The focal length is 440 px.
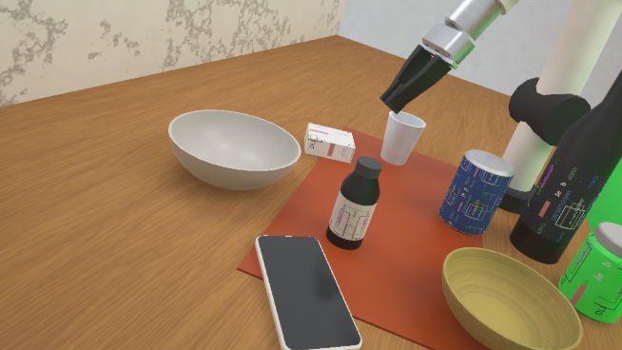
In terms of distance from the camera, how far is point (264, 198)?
1.969 feet

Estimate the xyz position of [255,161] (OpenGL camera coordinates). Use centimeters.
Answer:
(-8.3, 2.1, -66.8)

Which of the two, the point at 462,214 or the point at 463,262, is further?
the point at 462,214

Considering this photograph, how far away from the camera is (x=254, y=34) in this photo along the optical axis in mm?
1201

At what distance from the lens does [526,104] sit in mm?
706

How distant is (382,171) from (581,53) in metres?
0.36

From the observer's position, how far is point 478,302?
0.51 metres

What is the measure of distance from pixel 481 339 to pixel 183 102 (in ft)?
2.05

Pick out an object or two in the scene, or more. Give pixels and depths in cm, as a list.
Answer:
- phone (305, 298): 44.2 cm
- bottle (355, 204): 51.0 cm
- box (329, 143): 73.7 cm
- can (476, 192): 61.0 cm

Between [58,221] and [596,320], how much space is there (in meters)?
0.63

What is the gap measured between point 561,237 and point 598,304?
0.11 metres

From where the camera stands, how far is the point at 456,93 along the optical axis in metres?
1.46

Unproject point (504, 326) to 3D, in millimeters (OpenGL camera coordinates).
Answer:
(212, -166, -483)

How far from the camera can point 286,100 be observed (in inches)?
37.90

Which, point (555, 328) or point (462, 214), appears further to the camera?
point (462, 214)

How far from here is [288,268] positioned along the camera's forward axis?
0.47 metres

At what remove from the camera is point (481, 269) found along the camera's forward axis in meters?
0.53
